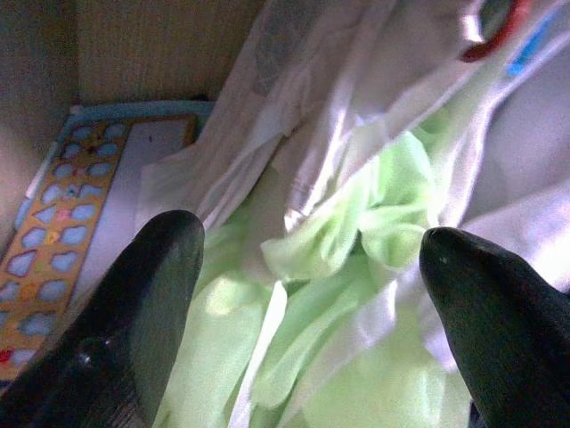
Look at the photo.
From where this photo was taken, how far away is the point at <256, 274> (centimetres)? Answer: It's roughly 25.0 cm from the lens.
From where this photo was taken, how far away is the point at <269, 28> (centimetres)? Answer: It's roughly 31.6 cm from the lens.
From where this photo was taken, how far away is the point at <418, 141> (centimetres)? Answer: It's roughly 19.4 cm from the lens.
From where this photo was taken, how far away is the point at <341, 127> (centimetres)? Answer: It's roughly 19.8 cm from the lens.
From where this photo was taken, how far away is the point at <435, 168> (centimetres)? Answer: It's roughly 20.2 cm from the lens.
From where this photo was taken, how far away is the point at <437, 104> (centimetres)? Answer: It's roughly 17.3 cm from the lens.
